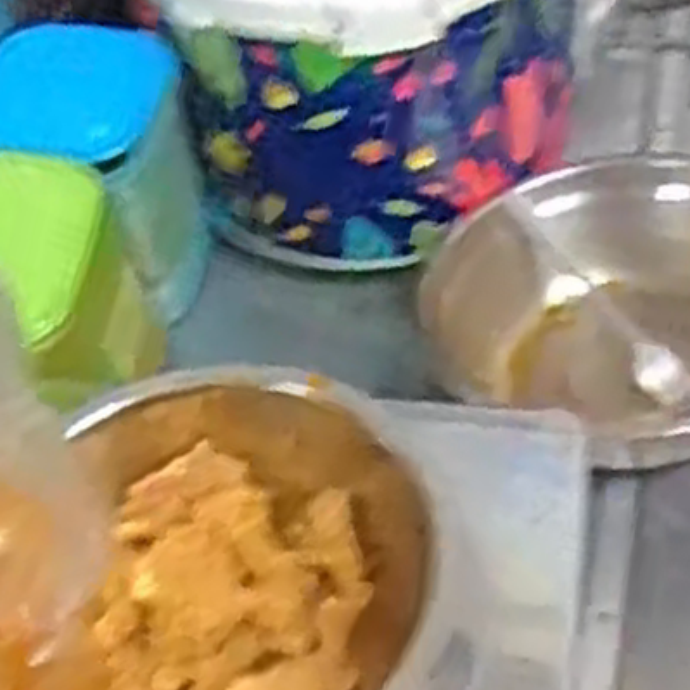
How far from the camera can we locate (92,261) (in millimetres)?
615

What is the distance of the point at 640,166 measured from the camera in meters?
0.661

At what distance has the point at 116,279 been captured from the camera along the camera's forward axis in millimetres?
647

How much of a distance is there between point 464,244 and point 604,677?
0.794 feet

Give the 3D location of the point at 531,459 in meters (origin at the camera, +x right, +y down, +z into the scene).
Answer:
(0.078, 0.048, 0.545)

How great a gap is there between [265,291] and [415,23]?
241mm

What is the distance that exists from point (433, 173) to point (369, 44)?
104 millimetres

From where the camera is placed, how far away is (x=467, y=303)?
70.5 centimetres

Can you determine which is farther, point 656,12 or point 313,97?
point 656,12

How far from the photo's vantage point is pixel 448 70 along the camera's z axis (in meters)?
0.650

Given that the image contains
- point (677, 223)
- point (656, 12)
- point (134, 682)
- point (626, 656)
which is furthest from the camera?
point (656, 12)

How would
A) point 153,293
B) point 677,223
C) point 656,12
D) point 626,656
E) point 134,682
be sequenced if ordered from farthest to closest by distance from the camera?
point 656,12 → point 153,293 → point 677,223 → point 626,656 → point 134,682

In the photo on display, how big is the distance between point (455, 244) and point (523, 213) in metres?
0.048

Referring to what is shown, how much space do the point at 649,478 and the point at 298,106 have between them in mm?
262

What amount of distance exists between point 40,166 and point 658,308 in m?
0.328

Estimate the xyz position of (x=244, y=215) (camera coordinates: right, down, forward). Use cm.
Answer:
(-5.8, -7.5, 75.3)

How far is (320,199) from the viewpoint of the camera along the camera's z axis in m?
0.713

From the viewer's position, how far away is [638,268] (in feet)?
2.251

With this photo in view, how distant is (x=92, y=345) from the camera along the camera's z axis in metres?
0.632

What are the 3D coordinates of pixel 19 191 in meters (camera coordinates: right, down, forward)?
(-0.142, -0.067, 0.575)

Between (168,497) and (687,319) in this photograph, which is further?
(687,319)

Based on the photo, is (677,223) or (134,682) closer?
(134,682)

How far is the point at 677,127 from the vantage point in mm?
839
